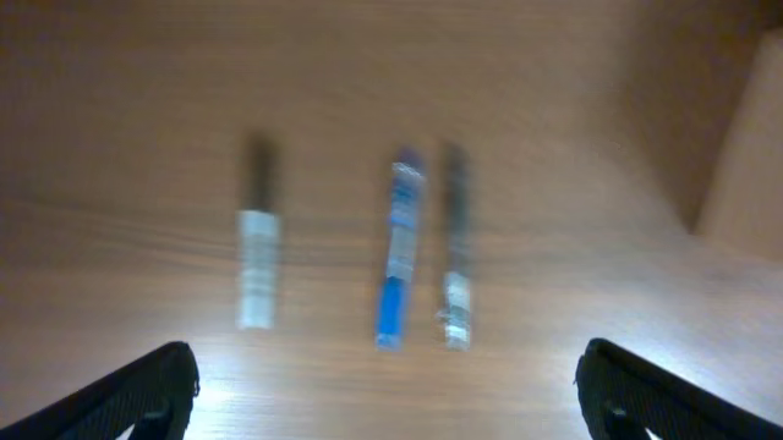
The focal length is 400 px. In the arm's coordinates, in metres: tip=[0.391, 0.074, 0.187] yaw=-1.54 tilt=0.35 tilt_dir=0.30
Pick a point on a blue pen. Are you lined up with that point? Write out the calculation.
Blue pen: at (409, 170)
Spot straight below the gripper: (416, 236)
Error right in the picture ≈ -0.006 m
Error up in the picture ≈ 0.046 m
Picture right, in the arm's axes = (cos(yaw), sin(yaw)) = (cos(-1.54), sin(-1.54)) = (0.031, -1.000)
Picture up, in the arm's axes = (-sin(yaw), cos(yaw)) = (1.000, 0.031)
Move = error right · picture right + error up · picture up = -0.006 · (0.031, -1.000) + 0.046 · (1.000, 0.031) = (0.046, 0.007) m
Goal = tip + move = (0.391, 0.074) + (0.046, 0.007) = (0.437, 0.081) m
Length of the move = √(0.046² + 0.007²) = 0.047 m
Lined up (within 0.02 m)? 0.047 ≥ 0.02, so no
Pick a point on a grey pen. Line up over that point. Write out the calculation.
Grey pen: at (455, 315)
Spot straight below the gripper: (416, 236)
Error right in the picture ≈ 0.030 m
Error up in the picture ≈ -0.060 m
Picture right, in the arm's axes = (cos(yaw), sin(yaw)) = (cos(-1.54), sin(-1.54)) = (0.031, -1.000)
Picture up, in the arm's axes = (-sin(yaw), cos(yaw)) = (1.000, 0.031)
Move = error right · picture right + error up · picture up = 0.030 · (0.031, -1.000) + (-0.060) · (1.000, 0.031) = (-0.059, -0.032) m
Goal = tip + move = (0.391, 0.074) + (-0.059, -0.032) = (0.332, 0.042) m
Length of the move = √((-0.059)² + (-0.032)²) = 0.067 m
Lined up already (within 0.02 m)? 0.067 ≥ 0.02, so no
